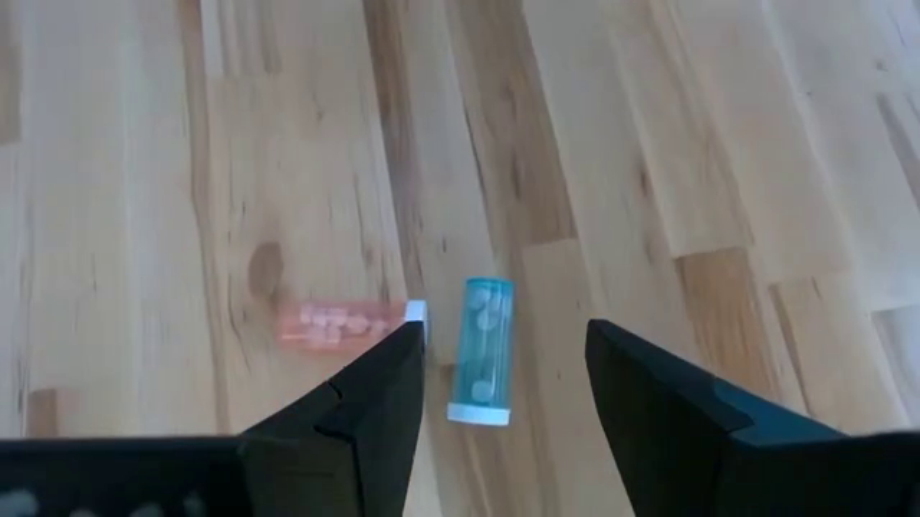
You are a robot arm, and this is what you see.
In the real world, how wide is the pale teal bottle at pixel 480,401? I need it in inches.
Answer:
Approx. 0.9 inches
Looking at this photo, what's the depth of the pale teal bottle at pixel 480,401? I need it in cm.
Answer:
Approx. 19.4 centimeters
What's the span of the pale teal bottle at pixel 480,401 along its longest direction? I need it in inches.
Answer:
Approx. 2.4 inches
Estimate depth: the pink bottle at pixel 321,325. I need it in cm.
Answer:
Approx. 21.9 centimeters
